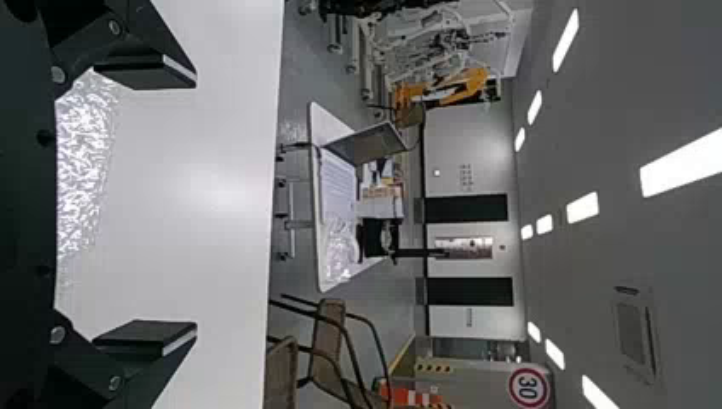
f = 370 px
Can you estimate how far the spot at pixel (601, 263) is from the bubble wrap at (80, 161)?
Options: 27.7 ft | 79.4 ft | 46.9 ft | 16.4 ft
16.4 ft
How far from the camera would you say the bubble wrap at (80, 161) is?
Options: 1.0 ft | 2.1 ft | 9.0 ft | 4.4 ft
1.0 ft
Compute the depth of the spot at pixel (601, 263) in camera coordinates.
Options: 26.8 ft | 14.0 ft | 7.3 ft | 51.5 ft
14.0 ft
What's the camera's distance to the spot at pixel (470, 236)?
Options: 31.3 ft | 68.7 ft
31.3 ft
From this vantage point, how far off is the spot at pixel (123, 188)?
Options: 1.2 ft | 2.7 ft
1.2 ft
Taking the spot at pixel (142, 115) as the reference, how far behind it is the spot at pixel (281, 201) in depth?
Options: 11.4 ft | 6.3 ft
6.3 ft
Could you tell me how far apart the spot at pixel (281, 201) and the spot at pixel (470, 236) really are?
Options: 79.7 ft | 14.9 ft | 45.6 ft | 26.0 ft
26.0 ft
Give me the depth of the spot at pixel (673, 346).
Options: 6.6 ft | 9.4 ft
9.4 ft
